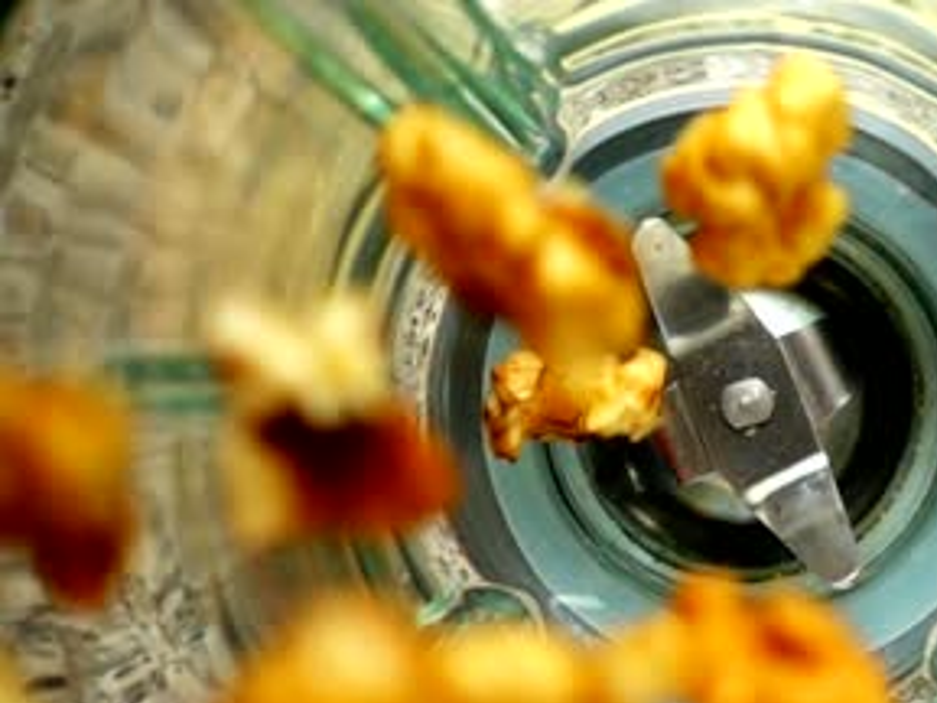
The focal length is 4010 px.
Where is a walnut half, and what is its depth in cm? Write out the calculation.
Location: (512, 235)
Endpoints: (385, 131), (639, 343)
Apparent size = sqrt((639 - 385)^2 + (343 - 131)^2) = 331 px
Actual size: about 2.8 cm
Depth = focal length * actual size / apparent size = 4010 * 2.8 / 331 = 33.9 cm
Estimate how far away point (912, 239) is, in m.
0.438
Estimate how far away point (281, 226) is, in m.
0.397
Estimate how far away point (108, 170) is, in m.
0.393
